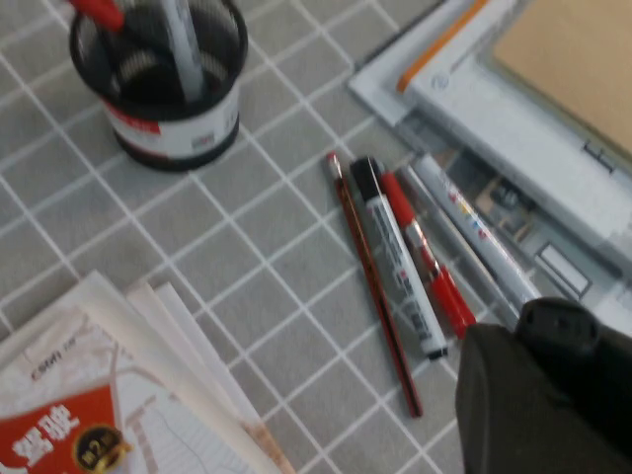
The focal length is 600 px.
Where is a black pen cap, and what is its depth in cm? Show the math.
Pixel: (365, 168)
Opposite edges: (361, 158), (377, 195)
Size in pixels = sqrt((377 - 361)^2 + (195 - 158)^2) = 40 px
Real size ≈ 2.8 cm
Depth = focal length * real size / size in pixels = 600 * 2.8 / 40 = 42.0 cm
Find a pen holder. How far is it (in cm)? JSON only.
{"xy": [168, 133], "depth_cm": 33.6}
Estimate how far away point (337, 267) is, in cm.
39.2
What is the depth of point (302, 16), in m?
0.438
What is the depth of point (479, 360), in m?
0.097
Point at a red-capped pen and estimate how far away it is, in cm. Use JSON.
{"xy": [444, 288], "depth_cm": 38.6}
